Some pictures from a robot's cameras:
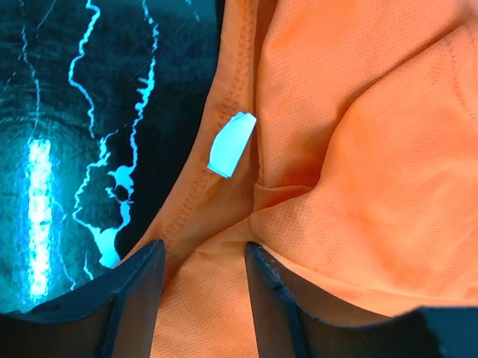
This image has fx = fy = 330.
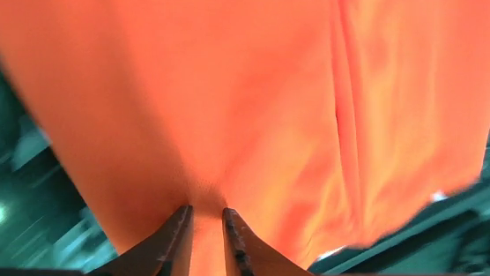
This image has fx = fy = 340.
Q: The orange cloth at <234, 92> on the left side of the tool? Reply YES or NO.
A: NO.
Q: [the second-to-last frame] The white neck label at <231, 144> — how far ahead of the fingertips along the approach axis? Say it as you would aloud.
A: Twenty-four millimetres.
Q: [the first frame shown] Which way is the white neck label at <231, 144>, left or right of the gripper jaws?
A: Right.
